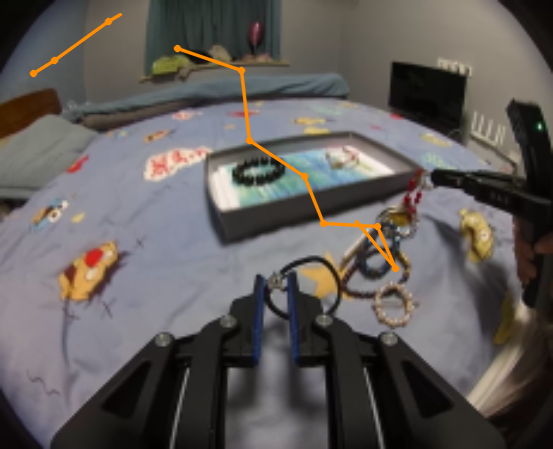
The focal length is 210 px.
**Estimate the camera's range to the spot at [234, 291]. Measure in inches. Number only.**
6.4

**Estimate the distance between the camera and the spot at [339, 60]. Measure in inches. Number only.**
75.4

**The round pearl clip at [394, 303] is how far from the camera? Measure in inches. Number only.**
6.0

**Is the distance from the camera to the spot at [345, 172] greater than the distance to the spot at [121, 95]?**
No

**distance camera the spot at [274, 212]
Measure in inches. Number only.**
8.2

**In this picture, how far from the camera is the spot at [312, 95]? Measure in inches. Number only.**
44.1

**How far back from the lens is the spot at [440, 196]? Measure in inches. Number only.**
10.2

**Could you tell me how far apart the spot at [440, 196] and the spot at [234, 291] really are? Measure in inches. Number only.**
12.6

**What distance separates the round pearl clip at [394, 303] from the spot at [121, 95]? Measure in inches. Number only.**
101.4

